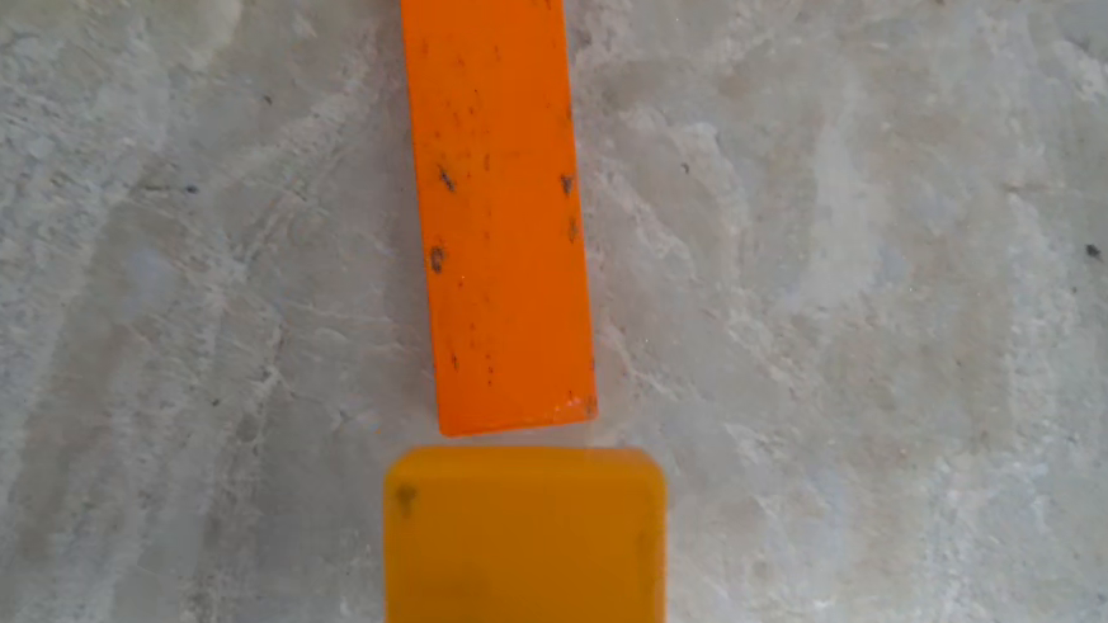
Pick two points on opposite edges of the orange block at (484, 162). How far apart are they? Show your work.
True size ≈ 2.8 cm
Edges: (416, 168), (576, 154)
Apparent size = √((576 − 416)² + (168 − 154)²) = 161 px
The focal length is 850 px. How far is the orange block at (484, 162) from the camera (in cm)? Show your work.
Distance from the camera = focal length × true size ÷ apparent size = 850 × 2.8 ÷ 161 = 14.8 cm
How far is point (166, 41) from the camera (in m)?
0.161
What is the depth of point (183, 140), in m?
0.161
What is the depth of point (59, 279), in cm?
16.0
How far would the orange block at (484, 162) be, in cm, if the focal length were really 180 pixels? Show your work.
Distance from the camera = focal length × true size ÷ apparent size = 180 × 2.8 ÷ 161 = 3.1 cm
